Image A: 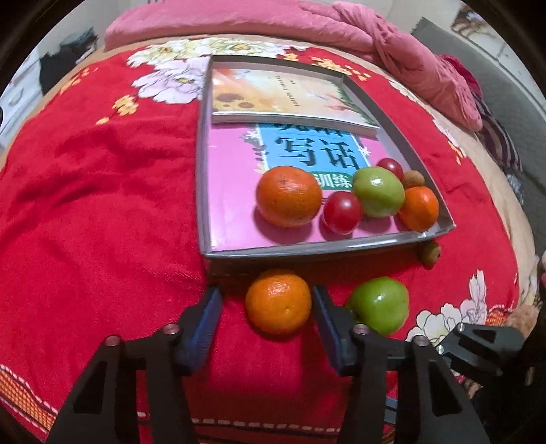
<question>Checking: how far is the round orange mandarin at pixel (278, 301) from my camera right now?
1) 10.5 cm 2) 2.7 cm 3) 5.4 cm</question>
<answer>1) 10.5 cm</answer>
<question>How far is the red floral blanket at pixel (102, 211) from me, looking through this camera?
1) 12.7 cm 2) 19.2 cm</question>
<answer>1) 12.7 cm</answer>
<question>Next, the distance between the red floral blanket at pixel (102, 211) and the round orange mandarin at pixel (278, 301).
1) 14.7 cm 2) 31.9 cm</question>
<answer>1) 14.7 cm</answer>
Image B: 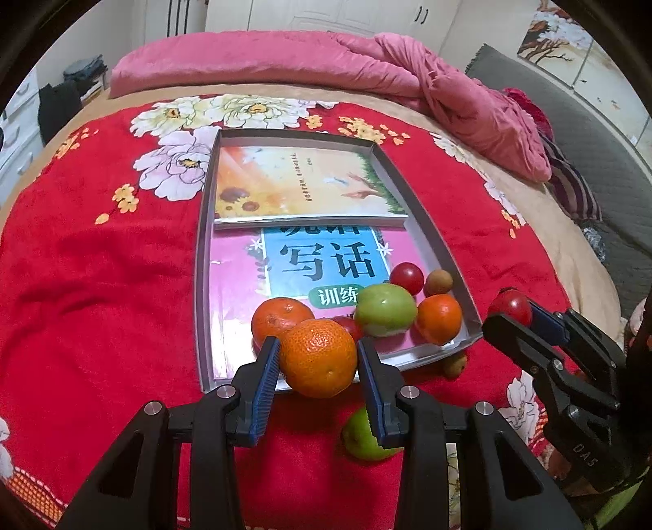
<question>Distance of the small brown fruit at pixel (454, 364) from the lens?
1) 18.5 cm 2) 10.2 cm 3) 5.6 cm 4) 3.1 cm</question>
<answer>1) 18.5 cm</answer>
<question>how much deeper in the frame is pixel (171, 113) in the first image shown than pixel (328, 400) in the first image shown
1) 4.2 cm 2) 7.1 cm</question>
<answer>2) 7.1 cm</answer>
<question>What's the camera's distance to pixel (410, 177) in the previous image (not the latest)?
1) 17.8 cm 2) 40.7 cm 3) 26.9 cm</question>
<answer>1) 17.8 cm</answer>
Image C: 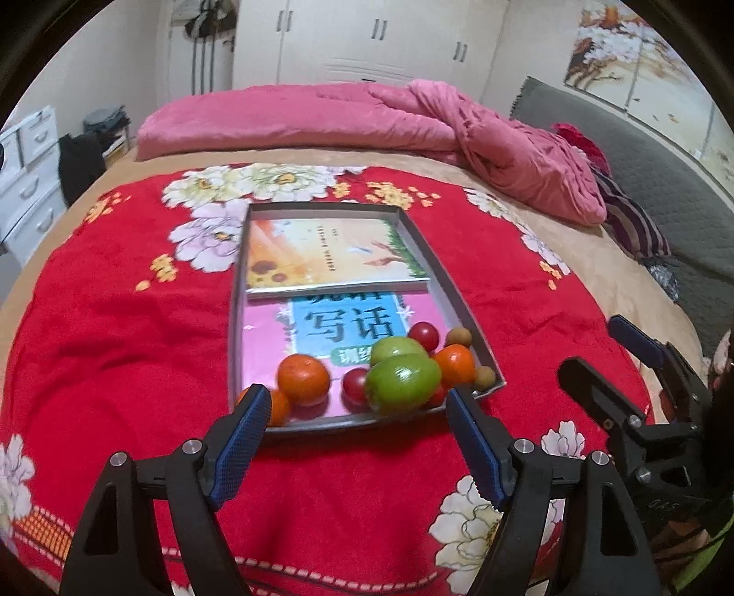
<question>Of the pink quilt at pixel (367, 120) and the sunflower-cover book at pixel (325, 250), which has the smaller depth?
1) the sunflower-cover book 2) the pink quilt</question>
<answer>1) the sunflower-cover book</answer>
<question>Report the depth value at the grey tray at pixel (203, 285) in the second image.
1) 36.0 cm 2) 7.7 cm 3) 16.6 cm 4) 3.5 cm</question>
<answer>3) 16.6 cm</answer>
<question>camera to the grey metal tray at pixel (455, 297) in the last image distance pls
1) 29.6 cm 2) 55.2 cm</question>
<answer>1) 29.6 cm</answer>
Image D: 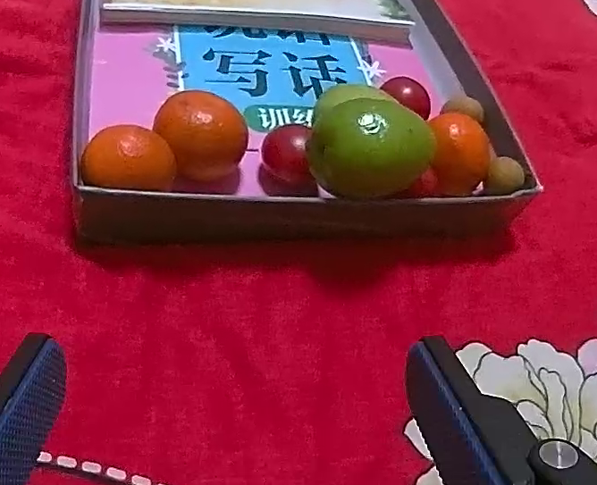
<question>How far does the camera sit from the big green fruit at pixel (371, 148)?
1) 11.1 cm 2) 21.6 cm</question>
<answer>2) 21.6 cm</answer>
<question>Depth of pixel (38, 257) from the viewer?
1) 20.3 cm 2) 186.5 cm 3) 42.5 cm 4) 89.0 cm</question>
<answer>1) 20.3 cm</answer>
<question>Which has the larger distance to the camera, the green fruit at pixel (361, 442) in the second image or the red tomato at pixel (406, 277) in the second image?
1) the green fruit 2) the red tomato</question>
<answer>2) the red tomato</answer>
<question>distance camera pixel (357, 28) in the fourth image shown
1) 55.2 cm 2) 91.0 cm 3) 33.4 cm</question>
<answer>3) 33.4 cm</answer>
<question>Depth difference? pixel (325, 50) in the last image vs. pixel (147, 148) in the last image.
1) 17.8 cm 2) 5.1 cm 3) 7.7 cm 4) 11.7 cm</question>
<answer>4) 11.7 cm</answer>
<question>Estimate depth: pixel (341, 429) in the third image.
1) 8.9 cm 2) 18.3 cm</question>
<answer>2) 18.3 cm</answer>
